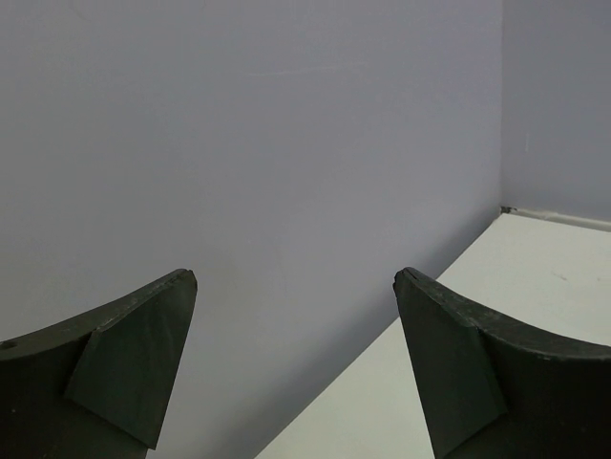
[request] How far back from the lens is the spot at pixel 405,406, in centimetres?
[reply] Somewhere near 35.4 cm.
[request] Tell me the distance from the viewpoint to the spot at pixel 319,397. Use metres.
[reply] I'd estimate 0.389 m.
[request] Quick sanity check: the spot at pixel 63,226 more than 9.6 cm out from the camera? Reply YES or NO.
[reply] YES
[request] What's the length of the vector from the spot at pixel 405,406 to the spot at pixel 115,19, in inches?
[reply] ~15.2 in
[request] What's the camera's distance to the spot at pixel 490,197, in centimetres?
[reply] Depth: 62.1 cm.
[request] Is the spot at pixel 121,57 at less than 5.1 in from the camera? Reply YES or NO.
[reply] NO
